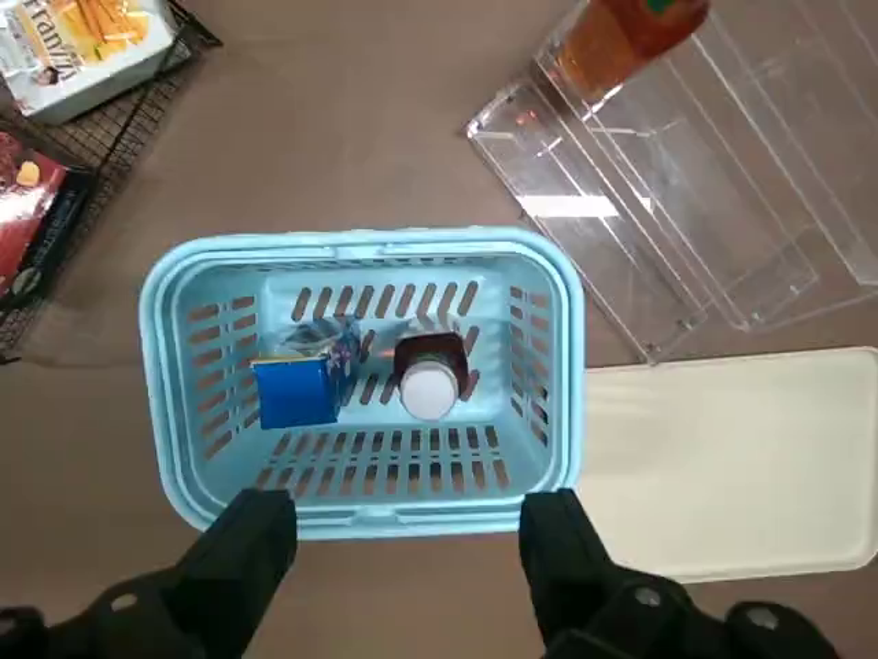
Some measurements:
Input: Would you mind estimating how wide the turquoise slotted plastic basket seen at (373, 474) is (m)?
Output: It measures about 0.318 m.
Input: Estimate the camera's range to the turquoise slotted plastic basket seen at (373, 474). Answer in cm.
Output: 47.9 cm.
